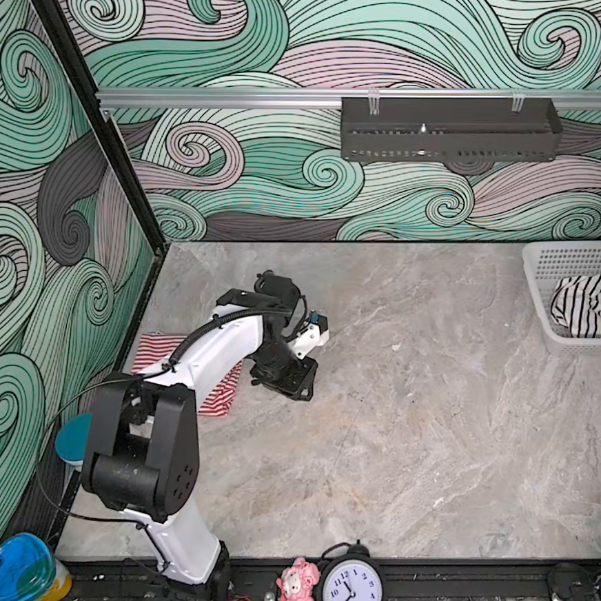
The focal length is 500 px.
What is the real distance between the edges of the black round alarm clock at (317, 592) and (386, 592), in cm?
10.1
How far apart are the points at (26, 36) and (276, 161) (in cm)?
47.8
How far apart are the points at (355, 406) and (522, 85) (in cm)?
69.5
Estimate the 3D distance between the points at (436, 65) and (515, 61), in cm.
14.6
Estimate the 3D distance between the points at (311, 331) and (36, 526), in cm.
55.7
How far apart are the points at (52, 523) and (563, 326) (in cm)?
102.3
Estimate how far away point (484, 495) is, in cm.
85.5
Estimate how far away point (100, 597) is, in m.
0.763
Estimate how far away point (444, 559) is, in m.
0.796
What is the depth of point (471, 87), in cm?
97.1
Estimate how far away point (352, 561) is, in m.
0.752
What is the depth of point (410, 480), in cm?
87.1
